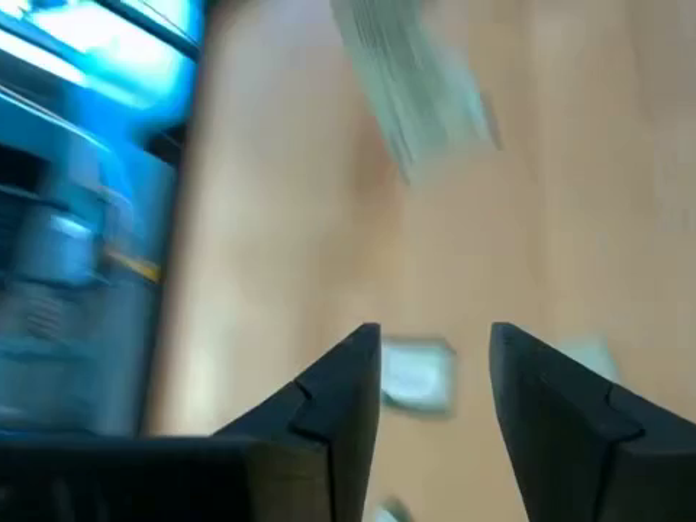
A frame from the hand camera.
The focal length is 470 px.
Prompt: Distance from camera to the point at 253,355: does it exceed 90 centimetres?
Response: no

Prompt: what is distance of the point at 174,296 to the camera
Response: 47.3 centimetres

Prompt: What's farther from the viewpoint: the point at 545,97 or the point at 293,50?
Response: the point at 293,50

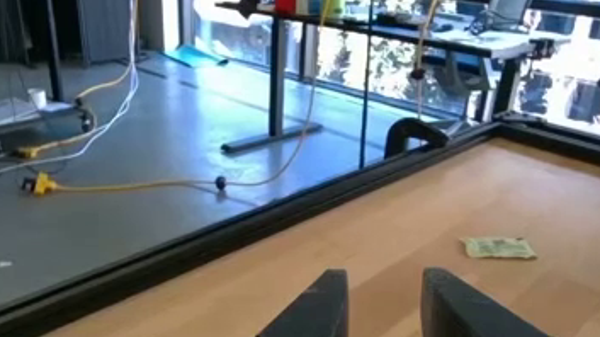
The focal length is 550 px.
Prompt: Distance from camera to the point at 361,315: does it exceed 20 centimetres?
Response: yes

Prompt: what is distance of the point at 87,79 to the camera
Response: 416.8 centimetres

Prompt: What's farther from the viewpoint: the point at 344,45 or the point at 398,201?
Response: the point at 344,45

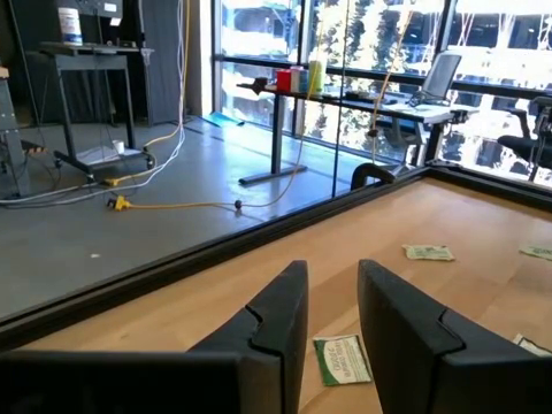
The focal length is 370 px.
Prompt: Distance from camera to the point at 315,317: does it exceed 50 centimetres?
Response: no

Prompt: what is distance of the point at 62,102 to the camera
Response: 278.9 centimetres

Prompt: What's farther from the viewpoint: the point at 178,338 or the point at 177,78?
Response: the point at 177,78

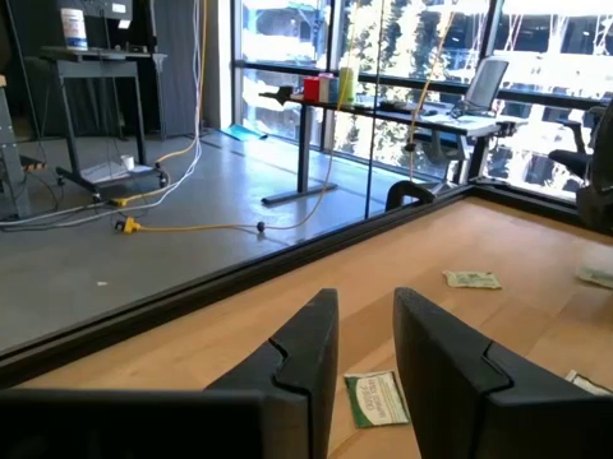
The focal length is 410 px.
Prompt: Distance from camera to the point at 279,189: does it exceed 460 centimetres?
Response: no

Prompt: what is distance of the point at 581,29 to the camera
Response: 257.4 centimetres

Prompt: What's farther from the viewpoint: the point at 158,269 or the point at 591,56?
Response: the point at 591,56

